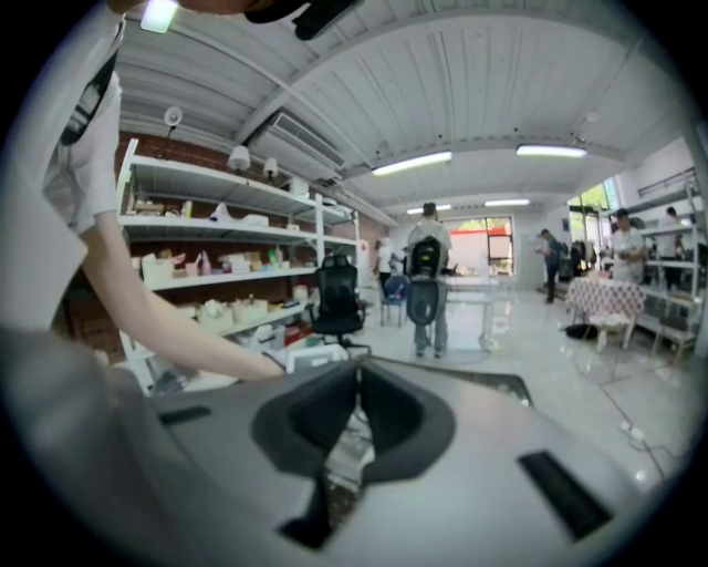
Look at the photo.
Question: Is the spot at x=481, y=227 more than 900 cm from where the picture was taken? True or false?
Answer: False

